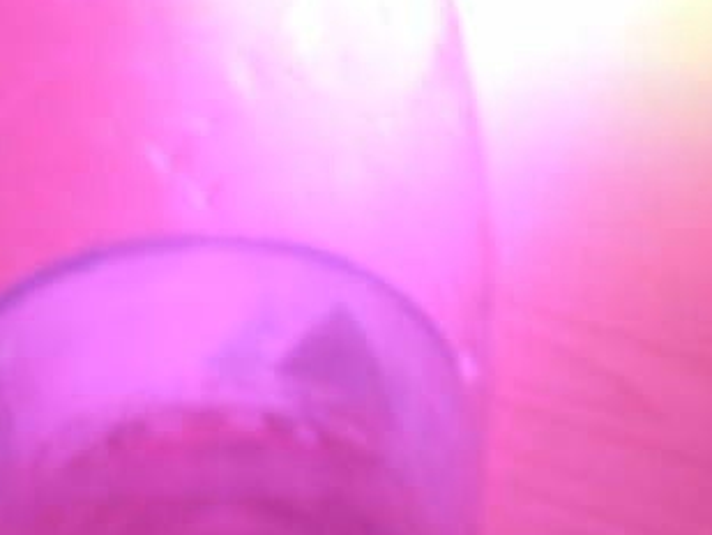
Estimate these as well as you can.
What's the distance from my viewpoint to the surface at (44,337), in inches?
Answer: 11.9 in
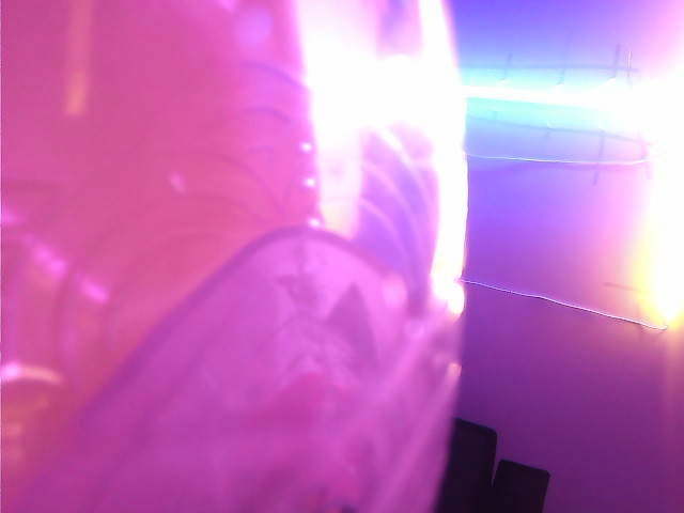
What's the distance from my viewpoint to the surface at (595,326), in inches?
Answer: 60.6 in
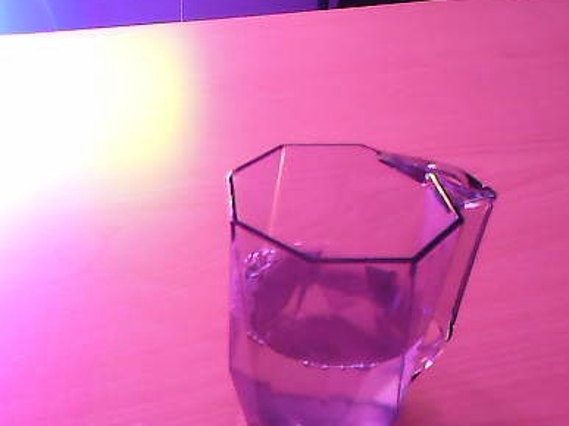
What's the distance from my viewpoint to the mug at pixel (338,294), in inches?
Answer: 8.2 in
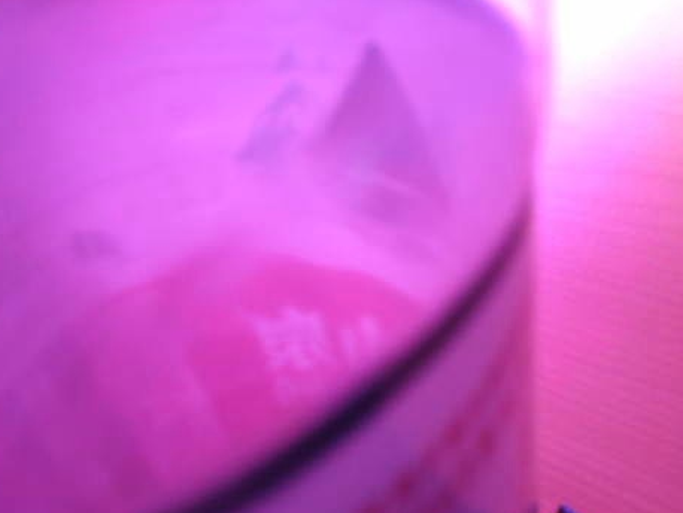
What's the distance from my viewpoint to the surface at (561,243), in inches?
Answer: 8.5 in
